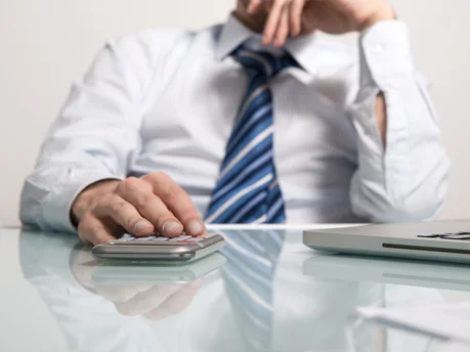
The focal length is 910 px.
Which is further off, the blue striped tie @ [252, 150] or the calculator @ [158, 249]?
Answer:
The blue striped tie is more distant.
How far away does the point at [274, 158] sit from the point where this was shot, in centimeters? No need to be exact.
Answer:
Maybe 137 cm.
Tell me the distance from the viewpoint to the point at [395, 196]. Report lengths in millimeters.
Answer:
Depth: 1291 mm.
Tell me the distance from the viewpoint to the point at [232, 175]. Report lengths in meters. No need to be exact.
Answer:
1.33 m or so.
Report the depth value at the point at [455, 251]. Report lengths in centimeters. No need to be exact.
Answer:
About 83 cm.
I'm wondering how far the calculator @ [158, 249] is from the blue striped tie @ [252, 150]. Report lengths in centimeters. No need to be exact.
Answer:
They're about 54 cm apart.
